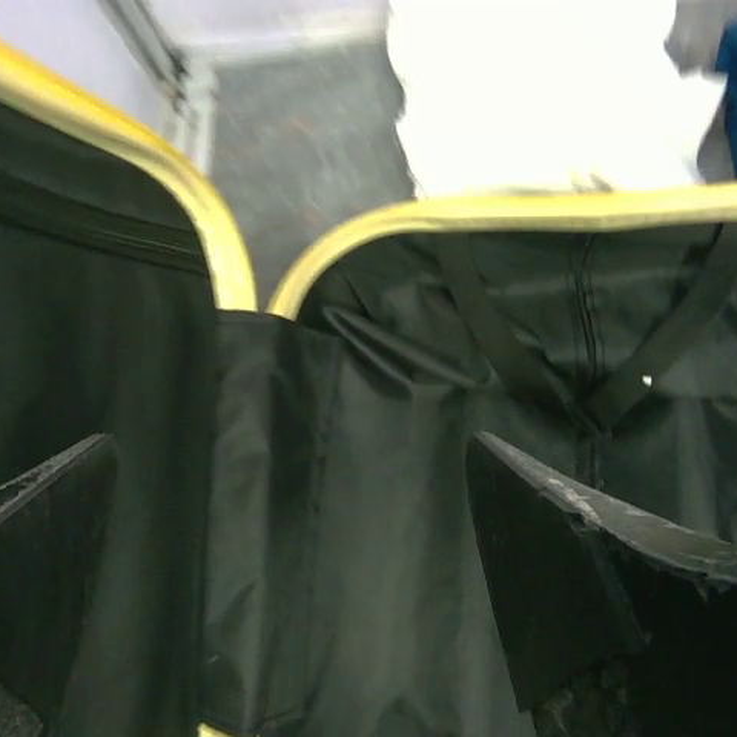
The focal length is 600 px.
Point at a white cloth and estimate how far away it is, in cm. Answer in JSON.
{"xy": [536, 95], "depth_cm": 46.5}
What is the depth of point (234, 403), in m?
0.37
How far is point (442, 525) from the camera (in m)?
0.41
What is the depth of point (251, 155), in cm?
55.9
